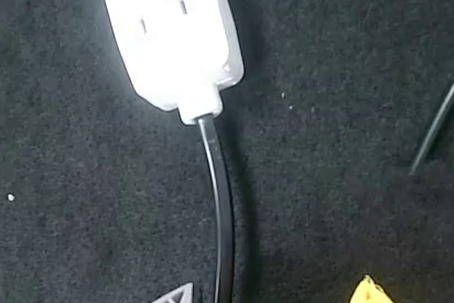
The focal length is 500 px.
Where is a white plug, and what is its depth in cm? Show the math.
Position in the image: (173, 26)
Endpoints: (119, 49), (232, 18)
Size in pixels = sqrt((232 - 119)^2 + (49 - 18)^2) = 117 px
Real size: about 3.1 cm
Depth = focal length * real size / size in pixels = 500 * 3.1 / 117 = 13.2 cm
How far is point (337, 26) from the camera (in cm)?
13.6
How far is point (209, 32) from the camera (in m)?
0.128
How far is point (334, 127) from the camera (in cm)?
13.5
